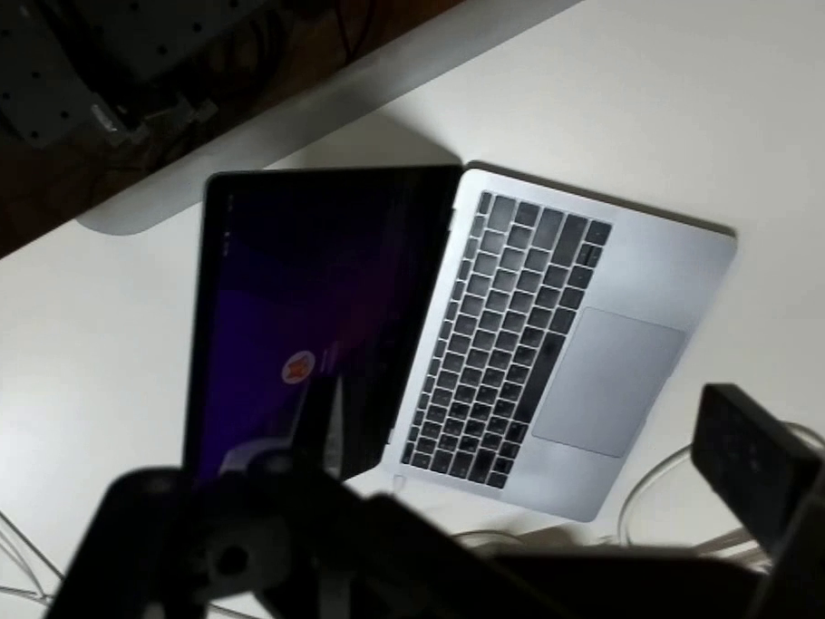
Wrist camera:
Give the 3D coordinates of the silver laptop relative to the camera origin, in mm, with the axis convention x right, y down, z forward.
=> 146, -35, 537
